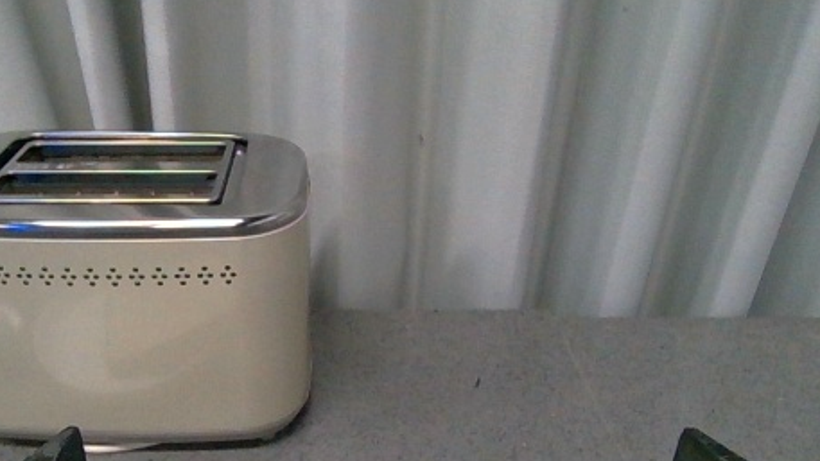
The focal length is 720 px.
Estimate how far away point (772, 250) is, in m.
0.635
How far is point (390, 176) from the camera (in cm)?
61.3
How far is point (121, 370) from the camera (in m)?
0.453
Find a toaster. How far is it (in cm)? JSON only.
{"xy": [115, 277], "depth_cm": 41.7}
